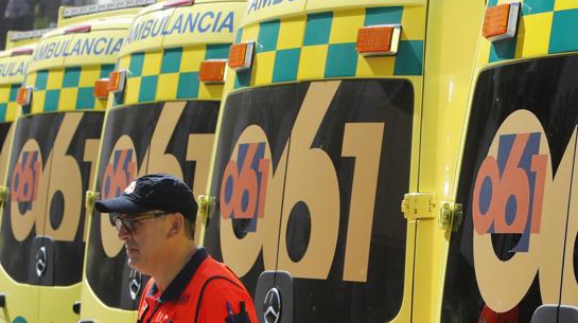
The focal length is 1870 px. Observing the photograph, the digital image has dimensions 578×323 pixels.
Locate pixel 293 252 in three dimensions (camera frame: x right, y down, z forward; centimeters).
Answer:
(1, 32, 653)

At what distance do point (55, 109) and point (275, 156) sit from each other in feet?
12.2

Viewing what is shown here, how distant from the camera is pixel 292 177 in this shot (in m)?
6.60

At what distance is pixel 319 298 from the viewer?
6380mm

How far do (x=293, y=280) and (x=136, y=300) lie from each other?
2.05m

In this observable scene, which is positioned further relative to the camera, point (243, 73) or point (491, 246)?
point (243, 73)

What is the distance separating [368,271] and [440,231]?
0.63 m

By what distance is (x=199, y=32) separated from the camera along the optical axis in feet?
27.4

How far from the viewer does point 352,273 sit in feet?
20.5

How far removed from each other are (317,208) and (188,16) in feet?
7.32

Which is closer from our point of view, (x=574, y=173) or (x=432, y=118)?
(x=574, y=173)

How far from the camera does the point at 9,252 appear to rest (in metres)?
10.3

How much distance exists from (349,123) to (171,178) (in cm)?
133

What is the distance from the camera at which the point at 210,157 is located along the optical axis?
26.8ft

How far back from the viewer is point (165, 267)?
201 inches

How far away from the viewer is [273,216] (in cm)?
668

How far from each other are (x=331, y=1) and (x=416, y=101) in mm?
593

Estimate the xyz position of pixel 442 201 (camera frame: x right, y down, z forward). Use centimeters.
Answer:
(48, 13, 589)

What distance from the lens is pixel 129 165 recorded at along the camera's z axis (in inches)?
345

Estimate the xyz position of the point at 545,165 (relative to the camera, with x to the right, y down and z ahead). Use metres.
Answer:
(0.69, 0.01, 5.00)

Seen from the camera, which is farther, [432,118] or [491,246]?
[432,118]
